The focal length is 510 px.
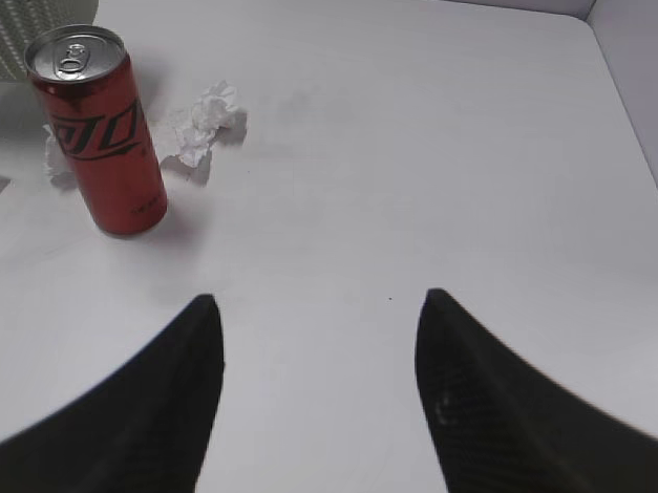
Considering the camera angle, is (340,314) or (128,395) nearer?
(128,395)

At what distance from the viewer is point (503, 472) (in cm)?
7.5

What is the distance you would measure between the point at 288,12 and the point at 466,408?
0.576 m

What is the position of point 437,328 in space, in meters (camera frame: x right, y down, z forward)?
(0.022, 0.017, 0.105)

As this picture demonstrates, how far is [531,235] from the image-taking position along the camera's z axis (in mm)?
404

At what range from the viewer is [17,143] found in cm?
42.9

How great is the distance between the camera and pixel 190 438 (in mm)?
96

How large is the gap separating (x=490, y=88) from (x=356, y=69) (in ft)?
0.449

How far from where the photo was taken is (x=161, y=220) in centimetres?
38.9

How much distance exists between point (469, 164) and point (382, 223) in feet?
0.355

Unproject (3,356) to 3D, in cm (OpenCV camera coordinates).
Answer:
(-19.9, 6.7, 32.0)

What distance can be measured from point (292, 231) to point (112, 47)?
0.564ft

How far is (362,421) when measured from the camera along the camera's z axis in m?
0.308

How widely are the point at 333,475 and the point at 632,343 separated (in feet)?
0.716

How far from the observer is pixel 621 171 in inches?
17.86

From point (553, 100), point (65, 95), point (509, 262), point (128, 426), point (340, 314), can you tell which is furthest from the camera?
point (553, 100)

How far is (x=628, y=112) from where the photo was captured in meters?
0.506

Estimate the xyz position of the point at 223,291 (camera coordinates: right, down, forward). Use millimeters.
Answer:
(-73, 31, 356)

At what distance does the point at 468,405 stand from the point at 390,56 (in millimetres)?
507

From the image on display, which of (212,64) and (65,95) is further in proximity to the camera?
(212,64)

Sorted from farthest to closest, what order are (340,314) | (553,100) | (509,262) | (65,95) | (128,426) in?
(553,100) > (509,262) > (340,314) > (65,95) > (128,426)

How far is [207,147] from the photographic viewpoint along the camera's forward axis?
17.08 inches

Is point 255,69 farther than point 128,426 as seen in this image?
Yes
